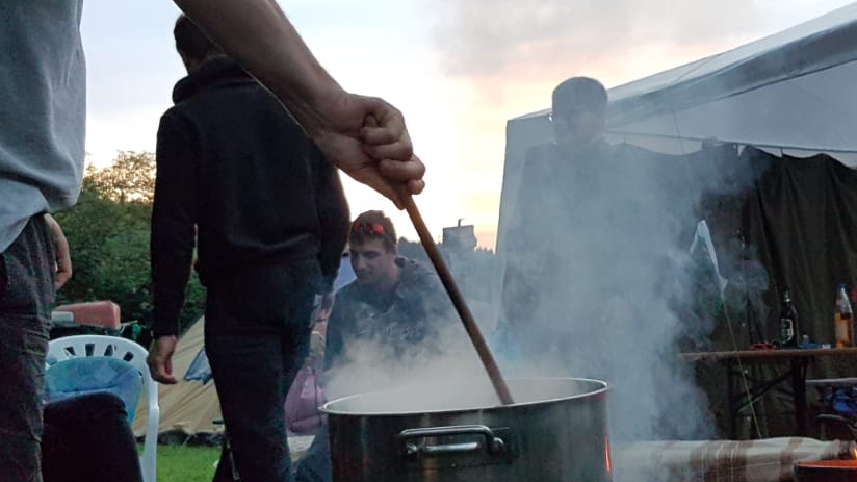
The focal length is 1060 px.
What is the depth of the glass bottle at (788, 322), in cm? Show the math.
Opposite edges: (788, 288), (787, 347)
True span ≈ 38.8 cm
Span in the image = √((788 - 787)² + (347 - 288)²) = 59 px
Depth = focal length × true span / span in the image = 1060 × 38.8 / 59 = 697.1 cm
